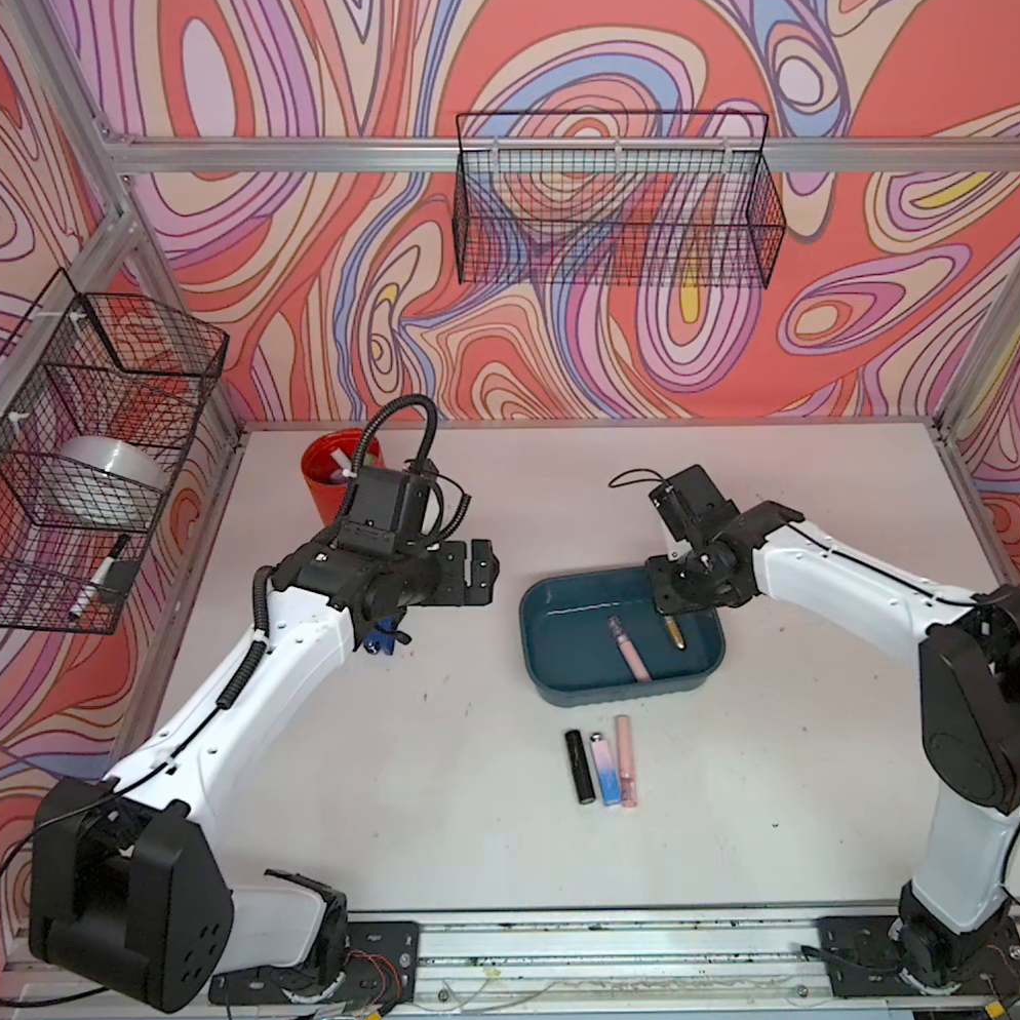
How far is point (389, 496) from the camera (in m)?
0.630
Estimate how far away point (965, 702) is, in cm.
48.6
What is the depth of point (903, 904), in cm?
68.5
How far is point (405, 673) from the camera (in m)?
0.962
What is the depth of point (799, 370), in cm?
119.5
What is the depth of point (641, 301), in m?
1.103
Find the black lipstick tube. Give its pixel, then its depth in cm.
(582, 775), 85.8 cm
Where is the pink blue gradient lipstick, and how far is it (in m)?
(609, 775), 0.857 m
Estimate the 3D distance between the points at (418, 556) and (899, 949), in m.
0.606
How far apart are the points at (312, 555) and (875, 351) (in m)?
0.941
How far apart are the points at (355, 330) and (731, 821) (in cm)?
84.2
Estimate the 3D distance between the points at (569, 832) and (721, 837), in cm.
16.9
